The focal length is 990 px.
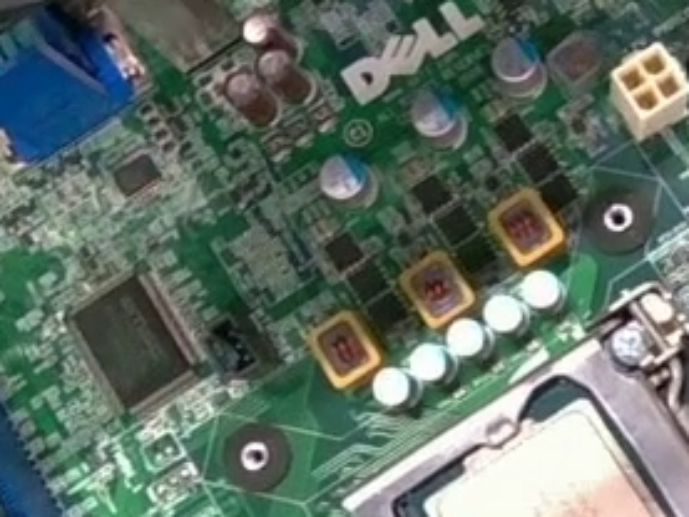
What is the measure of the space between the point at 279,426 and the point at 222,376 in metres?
0.014

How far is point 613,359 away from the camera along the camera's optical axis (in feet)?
0.524

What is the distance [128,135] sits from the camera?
0.193 meters

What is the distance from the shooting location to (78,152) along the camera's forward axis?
194 mm

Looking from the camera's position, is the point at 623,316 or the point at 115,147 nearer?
the point at 623,316

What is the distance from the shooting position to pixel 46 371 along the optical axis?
0.188 meters

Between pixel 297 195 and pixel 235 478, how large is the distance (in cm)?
5.1

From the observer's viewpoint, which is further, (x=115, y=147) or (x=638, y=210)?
(x=115, y=147)

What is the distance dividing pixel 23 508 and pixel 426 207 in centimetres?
8.5

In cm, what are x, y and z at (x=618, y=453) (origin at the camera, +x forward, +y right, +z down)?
(15.5, 4.5, 3.2)

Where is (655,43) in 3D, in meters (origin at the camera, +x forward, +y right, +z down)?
(0.160, 0.052, -0.036)

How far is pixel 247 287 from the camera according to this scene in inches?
7.15

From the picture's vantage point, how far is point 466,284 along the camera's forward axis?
0.165 metres

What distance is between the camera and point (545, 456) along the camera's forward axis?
0.158 m

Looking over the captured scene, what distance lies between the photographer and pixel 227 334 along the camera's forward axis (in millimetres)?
176

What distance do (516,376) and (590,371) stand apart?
0.042 ft

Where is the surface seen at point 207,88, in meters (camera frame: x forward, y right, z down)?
(0.191, -0.024, -0.031)

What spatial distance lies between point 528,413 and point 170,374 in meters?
0.064

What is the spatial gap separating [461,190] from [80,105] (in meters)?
0.069

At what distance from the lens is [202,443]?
0.178 m
